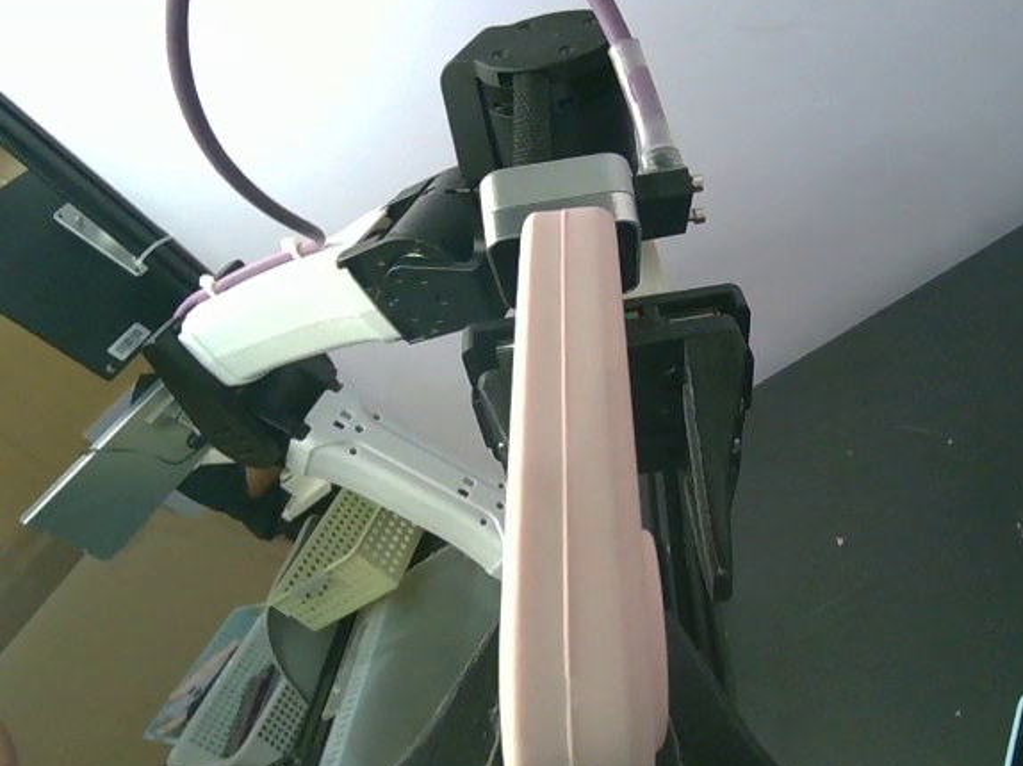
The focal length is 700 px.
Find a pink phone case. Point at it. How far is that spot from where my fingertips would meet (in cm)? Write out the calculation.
Where the fingertips would meet: pixel (583, 649), depth ≈ 9.6 cm
Pink phone case: pixel (583, 708), depth ≈ 6.3 cm
Forward = object depth - fingertip depth = 6.3 - 9.6 = -3.3 cm
Right of the fingertips ≈ -0.1 cm
Down from the fingertips ≈ -0.6 cm
Straight-line distance = √(forward² + right² + down²) = √((-3.3)² + (-0.1)² + (-0.6)²) = 3.4 cm
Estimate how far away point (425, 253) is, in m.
0.310
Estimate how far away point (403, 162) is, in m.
0.687
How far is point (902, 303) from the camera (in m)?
0.683
